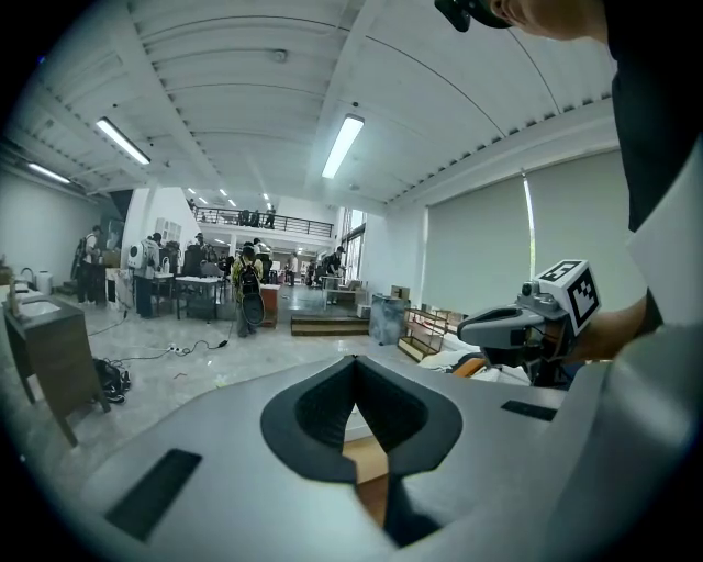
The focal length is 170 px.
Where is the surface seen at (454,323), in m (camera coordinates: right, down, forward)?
(1.628, 0.749, 2.336)

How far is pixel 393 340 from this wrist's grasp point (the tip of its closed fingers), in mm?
2926

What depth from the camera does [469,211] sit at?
6.798 ft

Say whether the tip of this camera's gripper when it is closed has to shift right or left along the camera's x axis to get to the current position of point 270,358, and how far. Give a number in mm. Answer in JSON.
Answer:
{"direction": "left", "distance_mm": 1038}

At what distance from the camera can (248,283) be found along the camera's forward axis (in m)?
2.160

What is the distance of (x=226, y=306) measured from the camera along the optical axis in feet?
9.385

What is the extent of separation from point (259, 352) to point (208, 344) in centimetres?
80.1

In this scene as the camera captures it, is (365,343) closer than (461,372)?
No

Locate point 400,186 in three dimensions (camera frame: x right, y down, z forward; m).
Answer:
(0.946, -1.747, 2.914)

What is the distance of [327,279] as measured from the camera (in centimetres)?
405.1

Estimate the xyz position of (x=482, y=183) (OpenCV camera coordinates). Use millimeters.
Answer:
(1772, -1250, 1722)

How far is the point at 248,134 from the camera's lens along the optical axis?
1637mm

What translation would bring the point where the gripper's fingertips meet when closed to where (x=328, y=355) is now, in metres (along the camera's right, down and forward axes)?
(-0.326, 1.069, 2.098)

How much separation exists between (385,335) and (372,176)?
2807mm

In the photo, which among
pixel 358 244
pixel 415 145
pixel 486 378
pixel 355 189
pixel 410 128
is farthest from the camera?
pixel 358 244

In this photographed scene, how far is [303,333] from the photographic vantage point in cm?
279.2

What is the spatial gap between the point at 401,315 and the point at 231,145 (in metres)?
3.920

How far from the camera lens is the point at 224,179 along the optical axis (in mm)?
2619

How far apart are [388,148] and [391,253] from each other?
2.142 metres

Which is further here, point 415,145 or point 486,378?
point 415,145

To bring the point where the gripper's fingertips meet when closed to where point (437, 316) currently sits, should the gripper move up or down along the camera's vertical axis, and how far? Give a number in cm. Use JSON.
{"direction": "down", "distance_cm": 52.0}

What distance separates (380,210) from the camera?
12.532 ft

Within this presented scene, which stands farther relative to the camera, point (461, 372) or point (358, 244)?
point (358, 244)

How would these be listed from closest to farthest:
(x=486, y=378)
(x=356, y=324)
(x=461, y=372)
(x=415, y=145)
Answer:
1. (x=486, y=378)
2. (x=461, y=372)
3. (x=415, y=145)
4. (x=356, y=324)

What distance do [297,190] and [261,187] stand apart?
0.736 meters

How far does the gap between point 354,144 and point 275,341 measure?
312.8 cm

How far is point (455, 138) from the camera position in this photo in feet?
4.892
